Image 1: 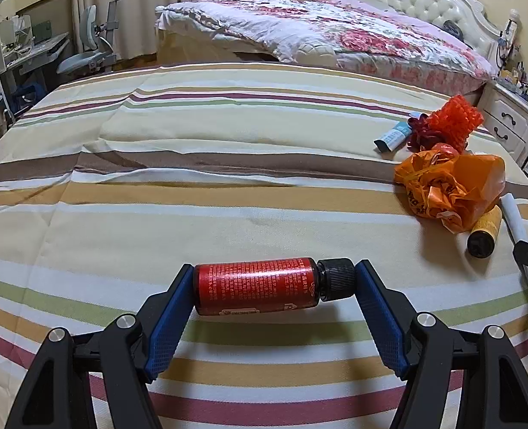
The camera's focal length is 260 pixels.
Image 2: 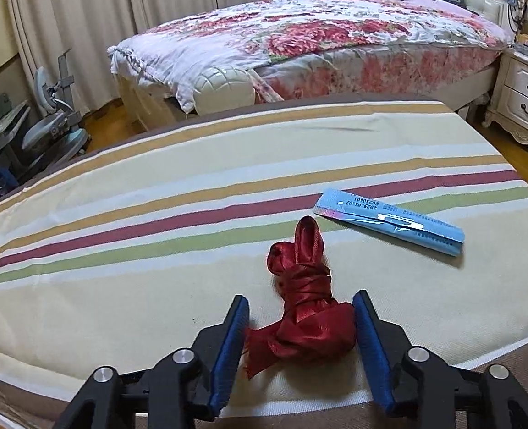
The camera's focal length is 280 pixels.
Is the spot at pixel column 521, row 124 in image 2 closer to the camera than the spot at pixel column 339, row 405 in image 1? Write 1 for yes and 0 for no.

0

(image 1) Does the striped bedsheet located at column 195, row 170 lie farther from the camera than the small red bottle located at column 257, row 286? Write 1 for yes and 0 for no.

1

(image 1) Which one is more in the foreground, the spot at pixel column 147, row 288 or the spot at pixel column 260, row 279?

the spot at pixel column 260, row 279

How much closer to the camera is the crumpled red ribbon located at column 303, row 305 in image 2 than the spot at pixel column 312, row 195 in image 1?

3.0 inches

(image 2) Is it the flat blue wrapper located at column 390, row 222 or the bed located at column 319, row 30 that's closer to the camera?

the flat blue wrapper

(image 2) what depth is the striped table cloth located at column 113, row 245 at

6.8 inches

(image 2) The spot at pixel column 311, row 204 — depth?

6.6 inches

